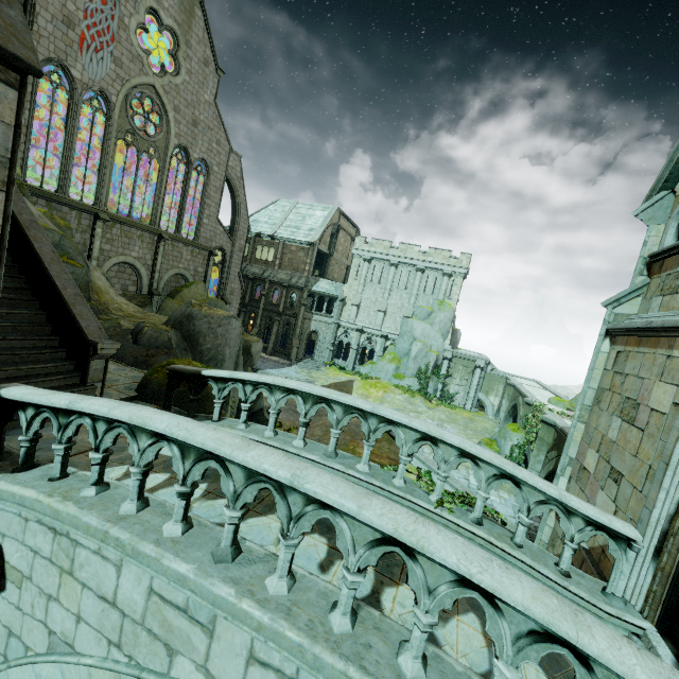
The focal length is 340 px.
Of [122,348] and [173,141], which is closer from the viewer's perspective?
[122,348]

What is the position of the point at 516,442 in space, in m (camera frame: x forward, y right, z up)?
(22.11, 11.50, -6.74)

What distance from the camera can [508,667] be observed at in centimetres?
265

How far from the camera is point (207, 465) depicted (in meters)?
3.65

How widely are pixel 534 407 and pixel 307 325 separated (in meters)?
26.3

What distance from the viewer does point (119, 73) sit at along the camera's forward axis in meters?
21.4

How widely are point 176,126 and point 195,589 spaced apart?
103 feet

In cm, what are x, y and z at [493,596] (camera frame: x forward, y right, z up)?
(266, 121, -202)

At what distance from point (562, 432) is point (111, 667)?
18379 mm

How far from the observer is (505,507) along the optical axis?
17.8 meters

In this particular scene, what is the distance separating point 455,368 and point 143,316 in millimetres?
31935

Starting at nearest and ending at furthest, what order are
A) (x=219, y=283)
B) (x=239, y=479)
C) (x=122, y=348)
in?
(x=239, y=479) → (x=122, y=348) → (x=219, y=283)

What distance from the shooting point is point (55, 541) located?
4.16m

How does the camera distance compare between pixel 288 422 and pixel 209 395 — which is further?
pixel 288 422

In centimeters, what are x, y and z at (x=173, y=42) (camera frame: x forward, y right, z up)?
(2433, -1190, 2125)

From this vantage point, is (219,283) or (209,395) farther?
(219,283)

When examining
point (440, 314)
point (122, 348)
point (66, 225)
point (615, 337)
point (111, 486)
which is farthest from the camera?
point (440, 314)

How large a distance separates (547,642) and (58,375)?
9.29 m

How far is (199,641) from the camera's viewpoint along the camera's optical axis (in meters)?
3.44

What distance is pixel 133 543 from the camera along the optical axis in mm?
3520

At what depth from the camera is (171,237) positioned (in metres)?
27.3

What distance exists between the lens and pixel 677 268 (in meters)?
6.59

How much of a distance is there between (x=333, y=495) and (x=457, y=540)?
1.12 meters
